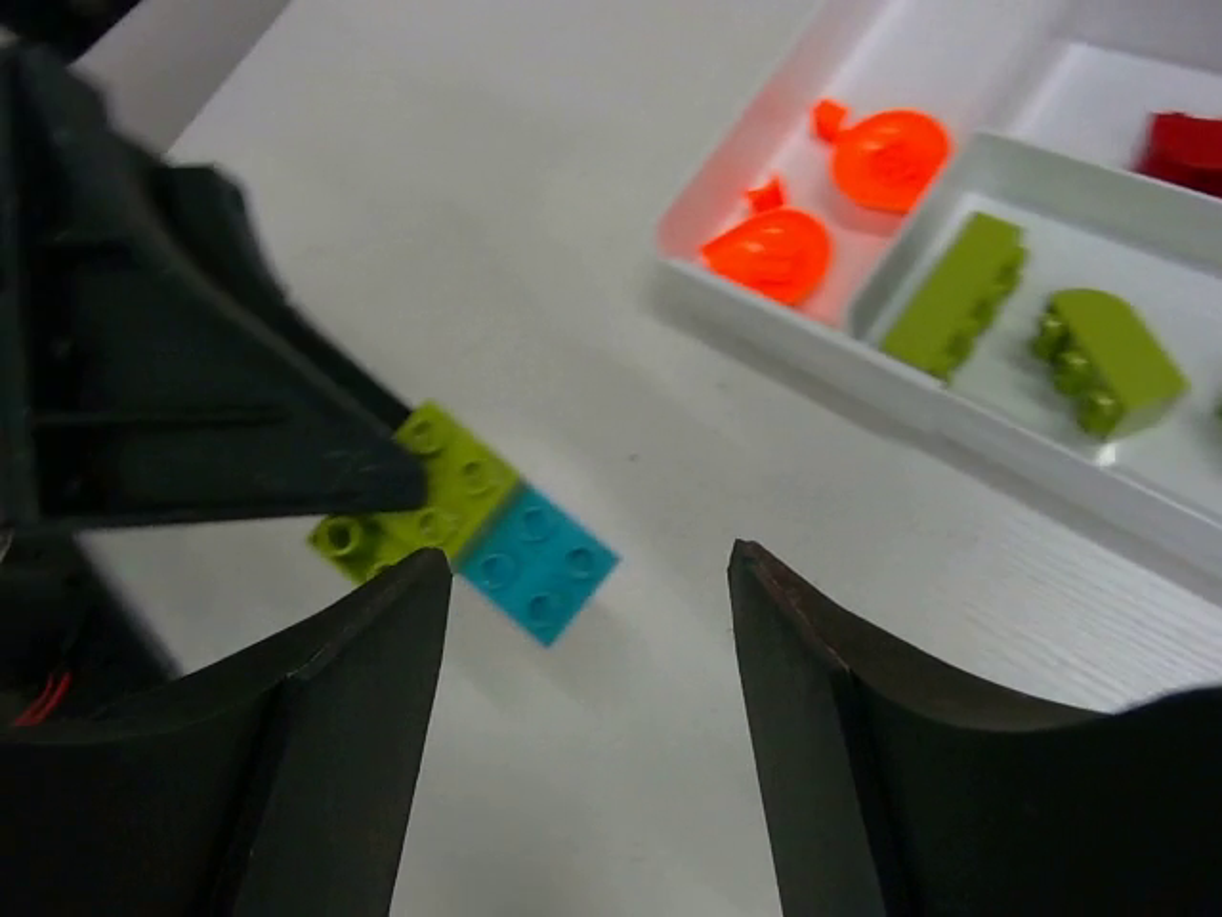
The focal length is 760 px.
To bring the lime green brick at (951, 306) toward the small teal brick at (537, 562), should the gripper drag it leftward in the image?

yes

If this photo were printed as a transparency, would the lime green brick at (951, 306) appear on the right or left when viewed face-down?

left

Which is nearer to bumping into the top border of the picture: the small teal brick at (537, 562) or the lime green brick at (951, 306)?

the lime green brick

